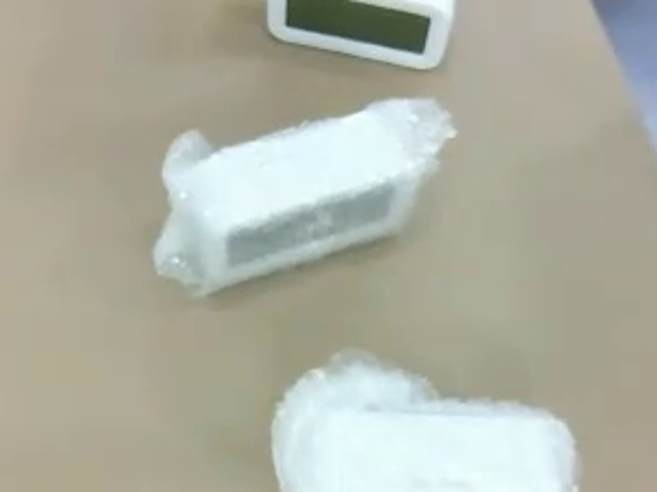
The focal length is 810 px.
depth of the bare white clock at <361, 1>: 57.2 centimeters
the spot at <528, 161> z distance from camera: 58.3 centimeters
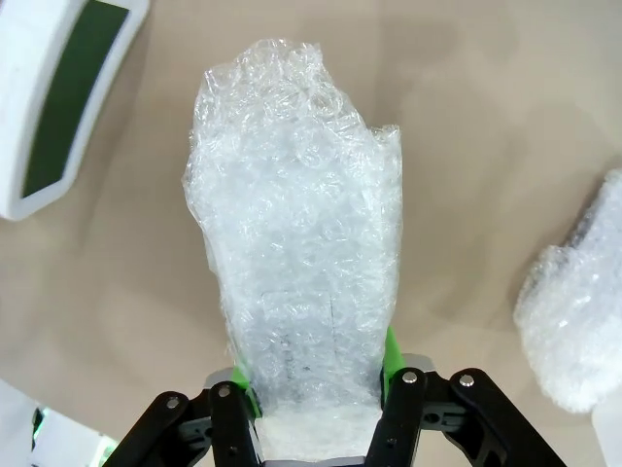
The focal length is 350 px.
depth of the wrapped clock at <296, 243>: 9.7 centimeters
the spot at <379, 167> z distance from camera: 9.3 centimeters
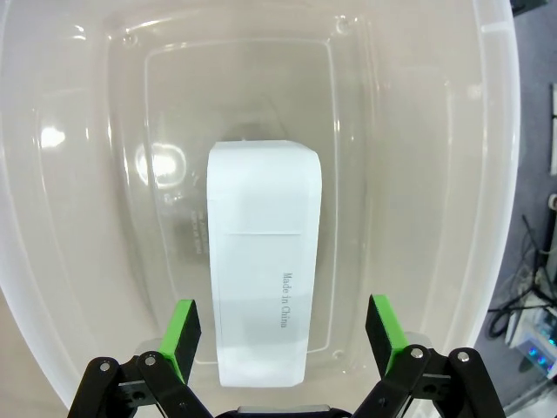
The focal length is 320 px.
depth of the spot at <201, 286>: 21.3 centimeters
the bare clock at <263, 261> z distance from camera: 13.2 centimeters
